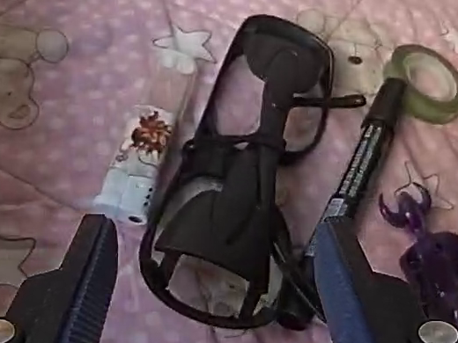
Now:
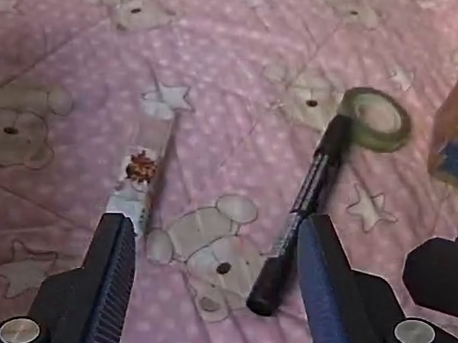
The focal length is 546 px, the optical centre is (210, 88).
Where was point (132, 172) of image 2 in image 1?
[140, 139]
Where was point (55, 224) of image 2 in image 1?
[34, 201]
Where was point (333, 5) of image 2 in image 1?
out of view
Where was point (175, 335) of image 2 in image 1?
out of view
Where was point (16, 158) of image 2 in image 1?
out of view
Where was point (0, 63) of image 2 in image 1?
out of view
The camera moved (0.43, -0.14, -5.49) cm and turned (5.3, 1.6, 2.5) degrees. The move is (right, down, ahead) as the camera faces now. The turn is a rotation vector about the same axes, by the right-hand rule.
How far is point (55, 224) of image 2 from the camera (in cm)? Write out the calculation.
Same point in image 1: (34, 201)
Lens distortion: too large to triangulate
Depth by eye: about 23.0 cm
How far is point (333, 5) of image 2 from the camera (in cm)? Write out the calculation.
Same point in image 1: out of view, so can't triangulate
Depth by eye: about 42.5 cm
